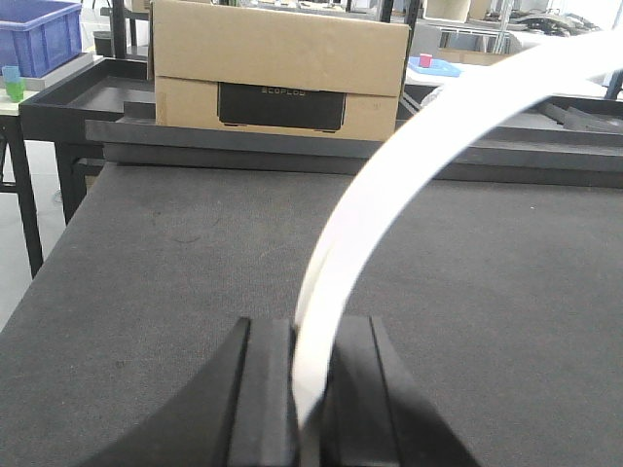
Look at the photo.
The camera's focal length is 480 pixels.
### Which of these two is further from the camera: the cardboard box seen at (x=277, y=68), the point at (x=166, y=354)?
The cardboard box seen at (x=277, y=68).

### the depth at the blue bin seen at (x=39, y=34)?
1.287 m.

### Find the distance between the point at (x=478, y=178) and the camera.
1.000 m.

### Is the point at (x=483, y=307) nearer than 0.4 m to the camera or not?
No.

### Verify: the point at (x=104, y=212) has smaller depth from the camera than the point at (x=441, y=111).
No.

### From the camera, how far is the point at (x=148, y=294)?
0.577 m.

### Find out if the point at (x=348, y=451) is farther than 0.05 m from the camera
Yes.

